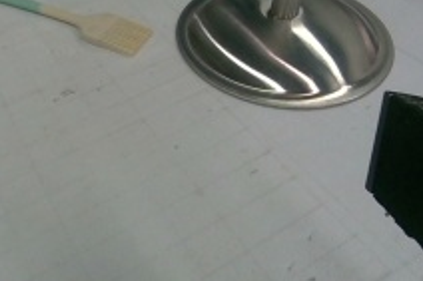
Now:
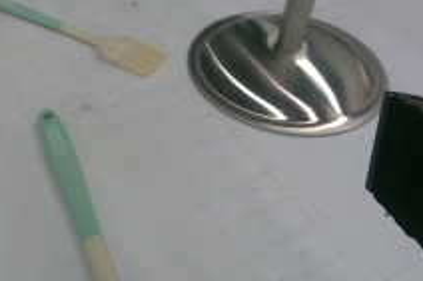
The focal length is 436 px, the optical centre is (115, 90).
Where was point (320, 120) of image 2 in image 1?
[321, 91]
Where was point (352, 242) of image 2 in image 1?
[364, 222]
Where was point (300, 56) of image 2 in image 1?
[296, 23]
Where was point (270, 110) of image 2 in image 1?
[267, 83]
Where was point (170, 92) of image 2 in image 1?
[159, 70]
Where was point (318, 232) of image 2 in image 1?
[326, 213]
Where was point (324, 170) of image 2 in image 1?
[329, 145]
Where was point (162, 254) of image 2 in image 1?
[157, 248]
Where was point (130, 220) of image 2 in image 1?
[120, 212]
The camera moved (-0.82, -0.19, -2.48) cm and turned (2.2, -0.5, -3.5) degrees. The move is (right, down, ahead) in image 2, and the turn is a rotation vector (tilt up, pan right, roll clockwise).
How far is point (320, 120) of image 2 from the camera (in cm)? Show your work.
Match in image 1: (321, 91)
Lens distortion: small
Without the rotation = (321, 91) rotated by (-2.2, 0.5, 3.5) degrees = (325, 121)
Shift in x = 325 - 320 = 5 px, too small to triangulate
Depth ≈ 28.9 cm
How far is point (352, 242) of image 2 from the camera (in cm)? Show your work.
Match in image 1: (364, 222)
Lens distortion: small
Without the rotation = (364, 222) rotated by (-2.2, 0.5, 3.5) degrees = (363, 257)
Shift in y = 257 - 242 = 15 px
Pixels from centre = 257 - 90 = 167 px
Depth = (focal length · move down - pixels from centre · move ahead) / shift = (436 · (-0.19) - 167 · (-2.48)) / 15 = (-82.84 - (-414.16)) / 15 = 331.32 / 15 = 22.1 cm
